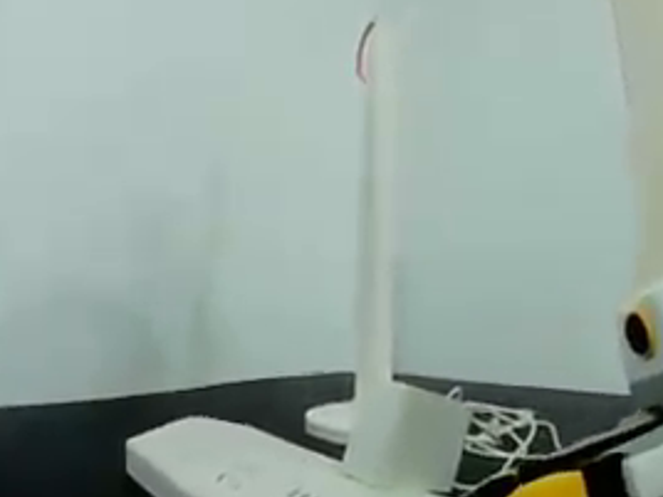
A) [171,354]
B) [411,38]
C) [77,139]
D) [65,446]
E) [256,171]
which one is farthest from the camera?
[411,38]

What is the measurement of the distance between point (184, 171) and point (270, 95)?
0.732 ft

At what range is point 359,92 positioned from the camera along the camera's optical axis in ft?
3.376

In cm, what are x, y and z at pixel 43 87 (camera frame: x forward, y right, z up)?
(53.5, -34.2, 19.7)

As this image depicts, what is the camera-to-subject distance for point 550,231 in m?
0.793

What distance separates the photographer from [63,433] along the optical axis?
1.290ft

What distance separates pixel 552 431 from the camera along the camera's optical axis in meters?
0.456

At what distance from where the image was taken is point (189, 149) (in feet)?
2.319

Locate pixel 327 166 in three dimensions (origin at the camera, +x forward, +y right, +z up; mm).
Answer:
(939, -8, 147)

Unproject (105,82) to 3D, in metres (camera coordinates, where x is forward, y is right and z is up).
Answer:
(0.601, -0.289, 0.215)

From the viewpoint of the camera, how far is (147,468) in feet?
0.900

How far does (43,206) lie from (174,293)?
8.52 inches

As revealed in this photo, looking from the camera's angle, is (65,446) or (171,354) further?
(171,354)

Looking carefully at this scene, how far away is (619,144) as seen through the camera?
732 mm

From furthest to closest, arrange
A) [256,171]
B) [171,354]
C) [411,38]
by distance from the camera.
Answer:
[411,38] → [256,171] → [171,354]

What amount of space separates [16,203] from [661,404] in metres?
0.611

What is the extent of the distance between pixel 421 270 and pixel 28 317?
2.152 feet

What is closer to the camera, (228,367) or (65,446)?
(65,446)

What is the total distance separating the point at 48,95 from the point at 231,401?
1.417 ft

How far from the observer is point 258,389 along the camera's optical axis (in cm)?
69.4

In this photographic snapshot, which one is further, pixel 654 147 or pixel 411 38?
pixel 411 38

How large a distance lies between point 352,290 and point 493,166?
0.344 metres

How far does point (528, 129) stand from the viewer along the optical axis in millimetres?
835
